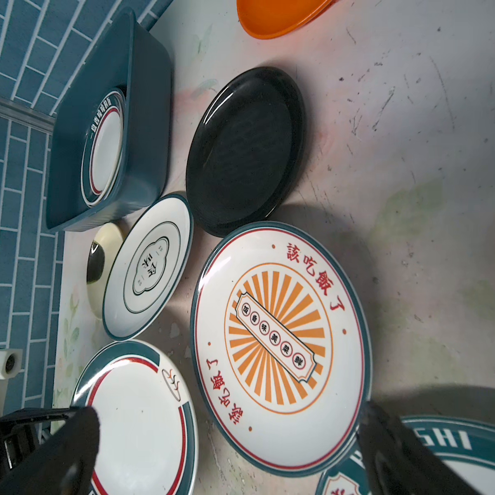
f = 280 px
**Question:** Hit the dark teal plastic bin at (130,60) sideways toward the nearest side edge of the frame. Which way is that, right or left?
**Answer:** left

**Question:** Imagine wiping the image blank with a sideways stroke beginning at the right border. Does the dark teal plastic bin at (130,60) vanish ahead of the centre point?
**Answer:** no

